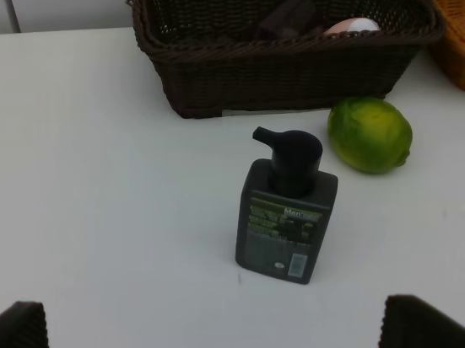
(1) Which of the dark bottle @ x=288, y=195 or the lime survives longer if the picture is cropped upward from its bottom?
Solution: The lime
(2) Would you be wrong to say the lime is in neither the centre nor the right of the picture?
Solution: Yes
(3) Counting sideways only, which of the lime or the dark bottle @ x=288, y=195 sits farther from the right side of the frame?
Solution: The dark bottle
